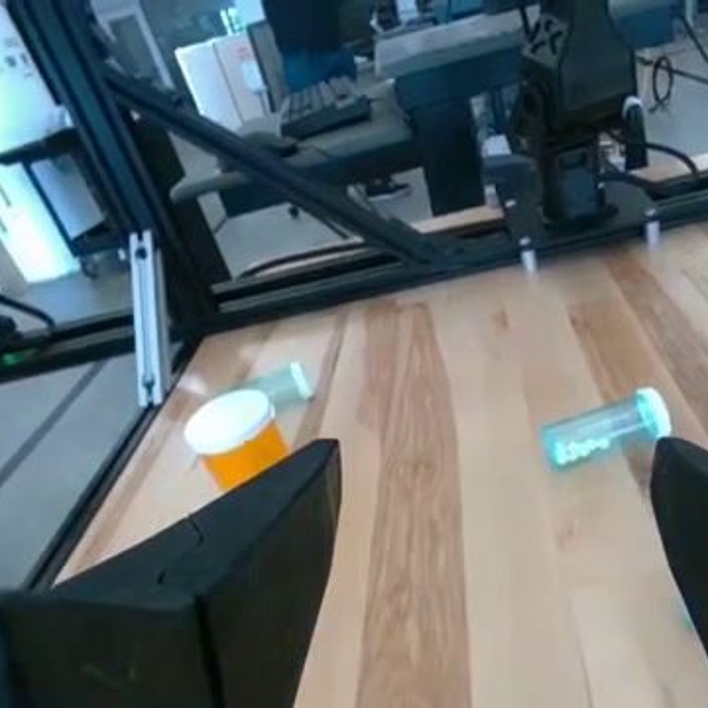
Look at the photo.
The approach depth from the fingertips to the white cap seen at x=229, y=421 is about 20 cm.
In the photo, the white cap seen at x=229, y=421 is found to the left of the gripper.
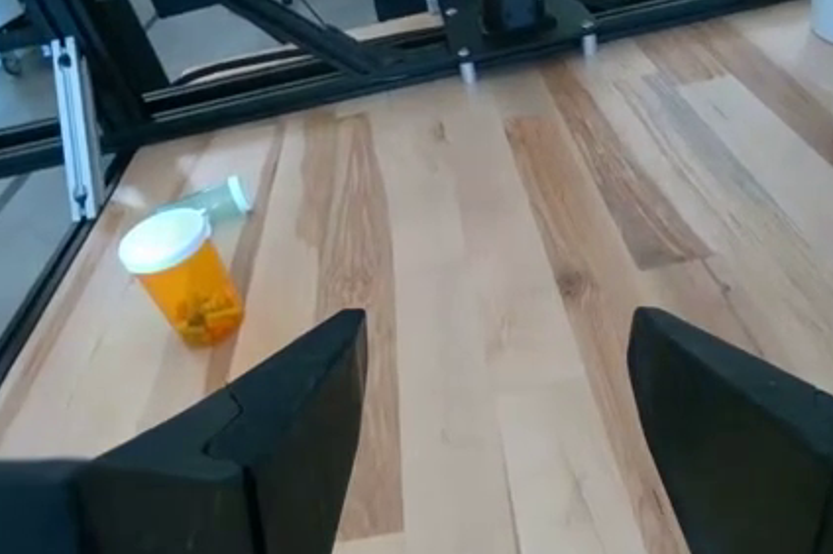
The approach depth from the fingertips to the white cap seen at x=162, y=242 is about 20 cm.
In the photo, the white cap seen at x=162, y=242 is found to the left of the gripper.
